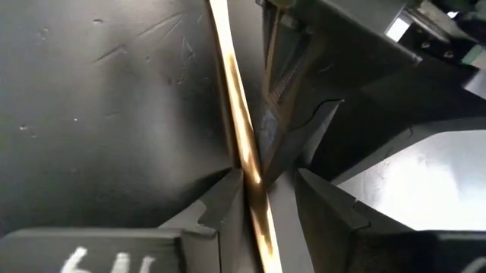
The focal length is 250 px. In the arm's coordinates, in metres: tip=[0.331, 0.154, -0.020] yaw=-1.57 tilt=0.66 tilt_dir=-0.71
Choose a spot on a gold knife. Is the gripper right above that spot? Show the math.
Gold knife: at (242, 144)
Spot straight below the gripper: (268, 179)
Offset right in the image ≈ -0.011 m
Offset up in the image ≈ 0.015 m
Image right, in the arm's axes = (cos(yaw), sin(yaw)) = (cos(-1.57), sin(-1.57)) = (0.001, -1.000)
Image up, in the arm's axes = (-sin(yaw), cos(yaw)) = (1.000, 0.001)
Move = offset right * image right + offset up * image up = -0.011 * (0.001, -1.000) + 0.015 * (1.000, 0.001) = (0.015, 0.011) m
Goal = tip + move = (0.331, 0.154) + (0.015, 0.011) = (0.346, 0.165) m
Distance to move = sqrt(0.015^2 + 0.011^2) = 0.019 m
Lined up (within 0.02 m)? 0.019 < 0.02, so yes
